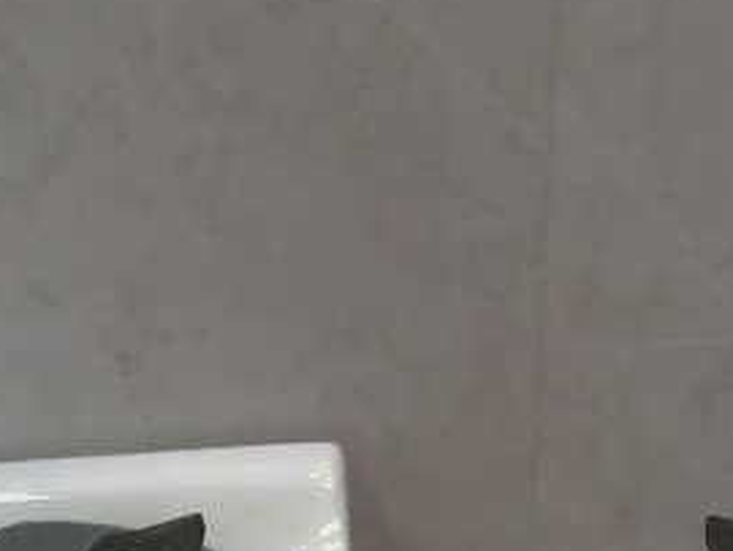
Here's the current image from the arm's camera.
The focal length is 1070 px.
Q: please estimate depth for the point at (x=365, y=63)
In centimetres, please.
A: 38.2
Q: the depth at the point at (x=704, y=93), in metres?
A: 0.402
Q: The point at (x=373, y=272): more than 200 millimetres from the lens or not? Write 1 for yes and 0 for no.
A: 1
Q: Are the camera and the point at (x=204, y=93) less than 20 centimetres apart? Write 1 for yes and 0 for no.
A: 0
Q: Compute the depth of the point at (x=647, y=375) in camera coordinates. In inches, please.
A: 17.9
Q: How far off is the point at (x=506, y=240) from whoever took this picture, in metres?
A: 0.418
